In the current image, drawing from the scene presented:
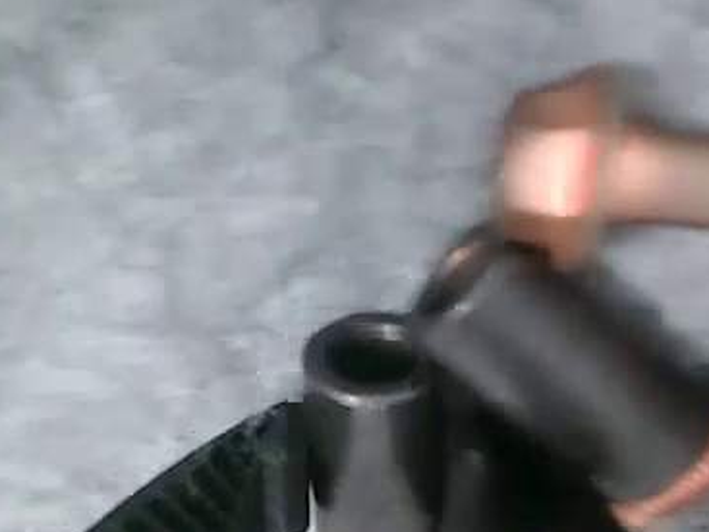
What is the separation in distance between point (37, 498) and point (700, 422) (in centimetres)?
10.3

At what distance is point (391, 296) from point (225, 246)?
22mm

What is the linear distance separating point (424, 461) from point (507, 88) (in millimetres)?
46

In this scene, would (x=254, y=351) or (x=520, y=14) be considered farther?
(x=254, y=351)

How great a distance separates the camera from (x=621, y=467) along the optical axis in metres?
0.10

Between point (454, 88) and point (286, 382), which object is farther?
point (286, 382)

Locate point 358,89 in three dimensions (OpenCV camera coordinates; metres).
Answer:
(0.000, -0.019, 0.096)

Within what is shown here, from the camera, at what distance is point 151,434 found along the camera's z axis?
0.427ft

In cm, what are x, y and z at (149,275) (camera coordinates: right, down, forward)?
(-2.7, 0.1, 11.5)

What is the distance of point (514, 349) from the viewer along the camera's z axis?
0.09 meters

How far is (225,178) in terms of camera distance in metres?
0.11

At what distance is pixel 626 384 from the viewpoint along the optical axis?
96 millimetres

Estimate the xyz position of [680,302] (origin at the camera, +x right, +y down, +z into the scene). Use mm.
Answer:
(39, 4, 103)

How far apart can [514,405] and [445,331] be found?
0.01 metres

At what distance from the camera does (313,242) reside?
0.354 ft

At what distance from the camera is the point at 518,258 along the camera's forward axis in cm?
8.9

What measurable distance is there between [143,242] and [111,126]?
0.052 feet

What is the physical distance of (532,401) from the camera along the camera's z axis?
3.75 inches

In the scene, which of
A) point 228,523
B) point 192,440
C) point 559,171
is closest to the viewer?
point 559,171

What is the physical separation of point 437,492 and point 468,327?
30 mm

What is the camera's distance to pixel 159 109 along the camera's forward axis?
102 mm

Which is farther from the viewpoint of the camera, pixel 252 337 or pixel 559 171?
pixel 252 337

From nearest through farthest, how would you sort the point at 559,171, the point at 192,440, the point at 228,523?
the point at 559,171 → the point at 228,523 → the point at 192,440
